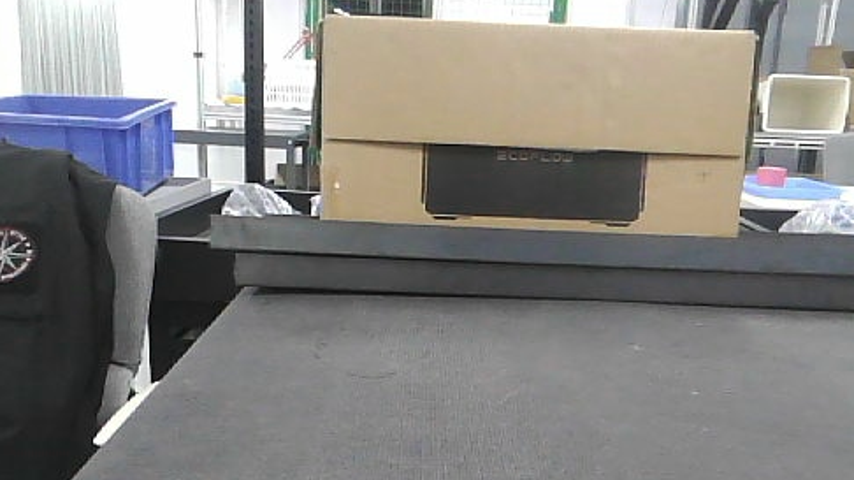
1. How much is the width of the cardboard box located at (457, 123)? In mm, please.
~214 millimetres.
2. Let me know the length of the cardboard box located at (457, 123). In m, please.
~0.462 metres.
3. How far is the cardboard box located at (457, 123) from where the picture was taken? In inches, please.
~36.9 inches.
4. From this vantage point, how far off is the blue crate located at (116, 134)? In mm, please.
~1505 millimetres.
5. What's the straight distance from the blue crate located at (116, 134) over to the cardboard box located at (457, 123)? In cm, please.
~80.5 centimetres.
